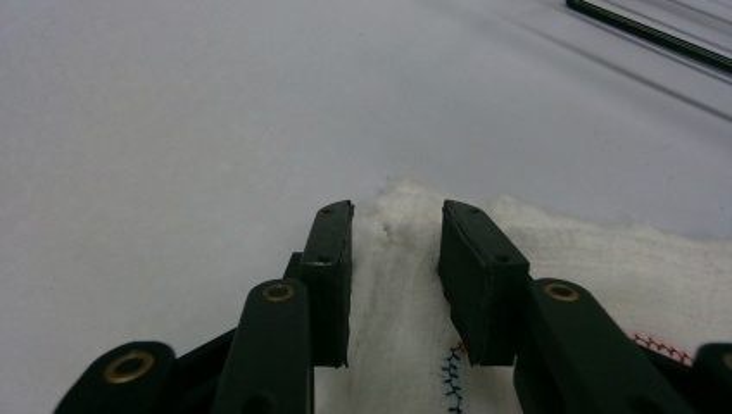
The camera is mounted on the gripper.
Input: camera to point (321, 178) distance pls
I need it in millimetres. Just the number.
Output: 132
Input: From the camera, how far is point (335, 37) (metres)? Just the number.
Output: 0.163
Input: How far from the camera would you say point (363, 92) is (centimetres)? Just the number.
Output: 14.9
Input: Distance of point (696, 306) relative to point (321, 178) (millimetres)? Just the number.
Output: 123
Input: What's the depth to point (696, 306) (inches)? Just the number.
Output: 4.4
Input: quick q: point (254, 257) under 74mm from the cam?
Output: No.
